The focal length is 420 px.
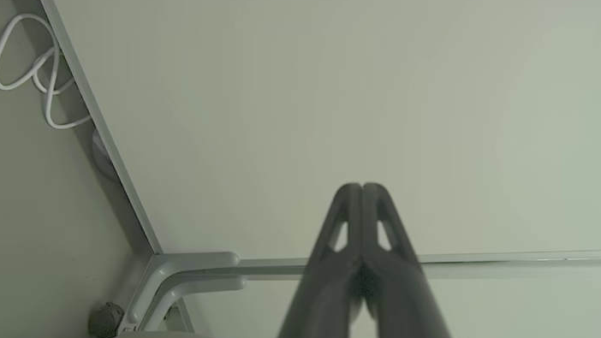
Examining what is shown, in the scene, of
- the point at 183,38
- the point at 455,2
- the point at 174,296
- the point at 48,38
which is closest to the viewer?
the point at 455,2

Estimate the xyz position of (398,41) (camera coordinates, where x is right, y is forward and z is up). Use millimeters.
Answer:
(153, 629, 199)

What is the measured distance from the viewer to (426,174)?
0.755 meters

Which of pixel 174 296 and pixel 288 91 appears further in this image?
pixel 174 296

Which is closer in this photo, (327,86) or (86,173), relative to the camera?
(327,86)

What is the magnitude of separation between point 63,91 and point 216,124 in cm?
28.0

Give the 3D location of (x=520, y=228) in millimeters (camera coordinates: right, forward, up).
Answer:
(454, 795, -122)

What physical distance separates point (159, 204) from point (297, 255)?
29.3cm

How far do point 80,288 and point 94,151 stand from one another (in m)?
0.256

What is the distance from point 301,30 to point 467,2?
9.93 inches

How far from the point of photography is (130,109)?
76.0 cm

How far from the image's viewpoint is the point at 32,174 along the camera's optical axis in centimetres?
73.0

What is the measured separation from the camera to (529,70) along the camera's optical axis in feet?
2.034

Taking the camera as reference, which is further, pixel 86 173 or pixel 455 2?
pixel 86 173

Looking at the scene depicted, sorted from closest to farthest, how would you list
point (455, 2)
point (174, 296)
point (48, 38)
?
point (455, 2) < point (48, 38) < point (174, 296)

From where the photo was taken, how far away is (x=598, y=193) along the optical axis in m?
0.722

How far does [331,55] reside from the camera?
0.657 metres

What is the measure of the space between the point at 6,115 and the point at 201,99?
28.0 centimetres

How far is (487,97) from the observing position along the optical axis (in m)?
0.657

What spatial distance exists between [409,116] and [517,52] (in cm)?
20.1

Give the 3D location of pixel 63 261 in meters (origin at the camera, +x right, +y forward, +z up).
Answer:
(-0.399, 0.781, -0.158)

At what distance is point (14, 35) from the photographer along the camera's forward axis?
2.327 ft

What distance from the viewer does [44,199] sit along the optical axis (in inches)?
29.63
